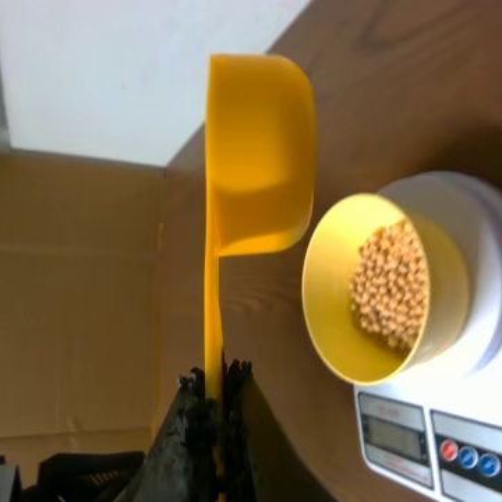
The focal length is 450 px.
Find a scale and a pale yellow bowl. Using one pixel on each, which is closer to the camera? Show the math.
Scale: pixel (459, 423), depth ≈ 28.1 cm
Pale yellow bowl: pixel (354, 354), depth ≈ 31.2 cm
Comparison: 28.1 < 31.2
Closer: scale
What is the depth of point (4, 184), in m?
0.97
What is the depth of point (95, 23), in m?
0.57
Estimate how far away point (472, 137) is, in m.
0.31
